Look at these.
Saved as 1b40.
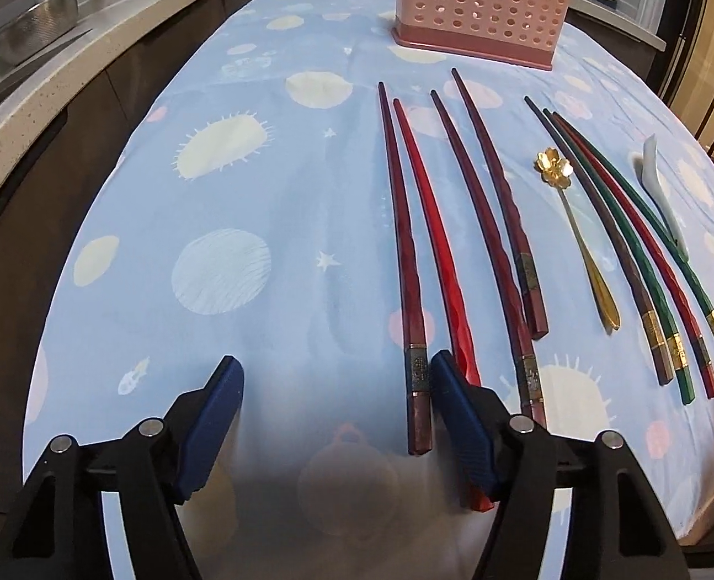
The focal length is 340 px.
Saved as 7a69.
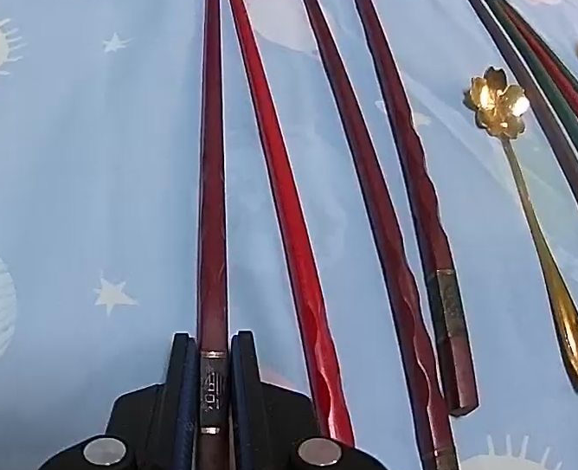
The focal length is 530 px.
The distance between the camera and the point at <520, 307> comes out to 15 centimeters.
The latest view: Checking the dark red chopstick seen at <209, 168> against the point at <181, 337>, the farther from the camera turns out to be the dark red chopstick seen at <209, 168>.
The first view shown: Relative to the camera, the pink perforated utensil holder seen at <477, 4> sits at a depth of 22 centimeters.
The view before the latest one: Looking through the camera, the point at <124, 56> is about 30 centimeters away.
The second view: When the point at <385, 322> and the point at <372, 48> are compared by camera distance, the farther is the point at <372, 48>.
